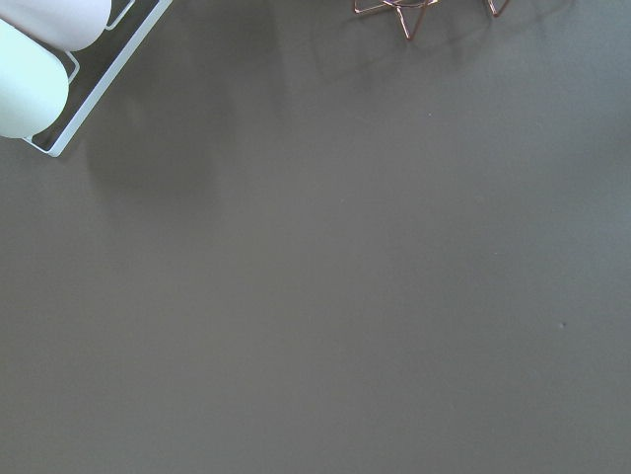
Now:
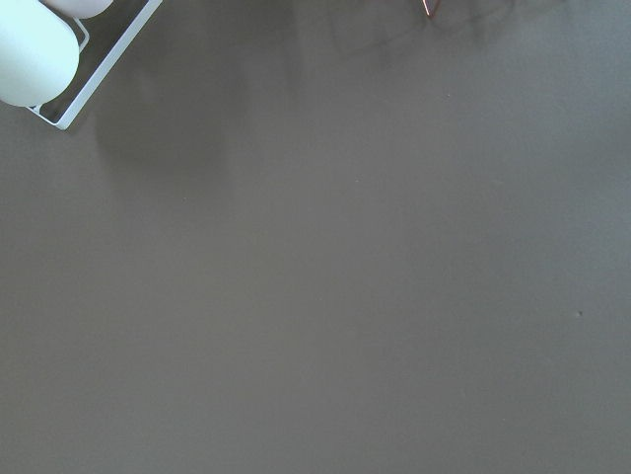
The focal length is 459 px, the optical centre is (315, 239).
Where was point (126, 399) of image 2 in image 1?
[120, 420]
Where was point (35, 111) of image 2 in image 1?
[28, 140]
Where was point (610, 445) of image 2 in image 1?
[598, 454]
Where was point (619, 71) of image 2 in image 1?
[594, 87]
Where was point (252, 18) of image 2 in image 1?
[238, 44]
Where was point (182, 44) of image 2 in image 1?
[170, 72]
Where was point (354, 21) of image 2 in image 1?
[336, 45]
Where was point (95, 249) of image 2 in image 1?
[87, 273]
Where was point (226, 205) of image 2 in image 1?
[215, 227]
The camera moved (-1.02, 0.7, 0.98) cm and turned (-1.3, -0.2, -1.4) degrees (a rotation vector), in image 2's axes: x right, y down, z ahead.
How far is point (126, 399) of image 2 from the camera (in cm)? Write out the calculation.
Same point in image 1: (120, 420)
Lens distortion: small
Without the rotation = (120, 420) rotated by (1.3, 0.2, 1.4) degrees = (119, 403)
Parallax in x = 119 - 126 = -7 px, too small to triangulate
Depth ~ 39.6 cm
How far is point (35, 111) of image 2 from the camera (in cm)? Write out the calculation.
Same point in image 1: (28, 140)
Lens distortion: small
Without the rotation = (28, 140) rotated by (1.3, 0.2, 1.4) degrees = (31, 122)
Parallax in y = 122 - 111 = 11 px
Pixels from centre = 122 - 239 = -117 px
Depth = (focal length * move down - pixels from centre * move ahead) / parallax = (459 * 0.7 - (-117) * 0.98) / 11 = (321.3 - (-114.66)) / 11 = 435.96 / 11 = 39.6 cm
